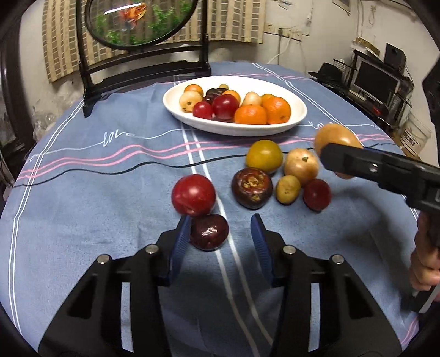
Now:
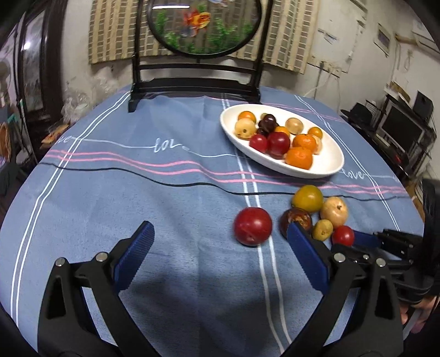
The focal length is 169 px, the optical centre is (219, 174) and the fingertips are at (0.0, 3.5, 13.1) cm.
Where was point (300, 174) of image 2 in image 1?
[253, 132]
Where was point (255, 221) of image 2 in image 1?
[191, 190]
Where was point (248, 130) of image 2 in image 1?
[193, 102]
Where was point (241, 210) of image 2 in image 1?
[177, 181]
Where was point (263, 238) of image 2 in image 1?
[203, 207]
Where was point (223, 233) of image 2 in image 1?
[168, 210]
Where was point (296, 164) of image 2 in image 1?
[246, 122]
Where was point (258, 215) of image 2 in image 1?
[195, 183]
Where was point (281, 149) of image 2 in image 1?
[228, 111]
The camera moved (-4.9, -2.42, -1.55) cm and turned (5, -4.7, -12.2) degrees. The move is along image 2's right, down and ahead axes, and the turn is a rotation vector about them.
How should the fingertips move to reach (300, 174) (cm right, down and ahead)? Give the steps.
Same point in image 1: (253, 132)
Lens distortion: too large to triangulate
Depth by eye ≈ 21.5 cm
Right of the camera ≈ 11.1 cm
Down from the camera ≈ 0.1 cm
From the fingertips = (right, down, depth) - fingertips = (11.1, 0.1, 21.5) - (0.0, 3.5, 13.1) = (11.1, -3.4, 8.4) cm
Between the fingers? no
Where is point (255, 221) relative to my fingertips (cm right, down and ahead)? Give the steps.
Same point in image 1: (191, 190)
Lens distortion: small
Without the rotation = (191, 190) rotated by (-5, 4.7, 12.2) degrees = (200, 200)
Shift in x = 200 - 255 = -55 px
Pixels from centre = 200 - 219 = -19 px
Depth = (focal length · move right - pixels from centre · move ahead) / shift = (169 · (-4.9) - (-19) · (-1.55)) / (-55) = (-828.1 - 29.45) / (-55) = -857.55 / (-55) = 15.6 cm
Right of the camera ≈ 3.4 cm
Down from the camera ≈ 4.6 cm
From the fingertips = (right, down, depth) - fingertips = (3.4, 4.6, 15.6) - (0.0, 3.5, 13.1) = (3.4, 1.1, 2.5) cm
Between the fingers? no
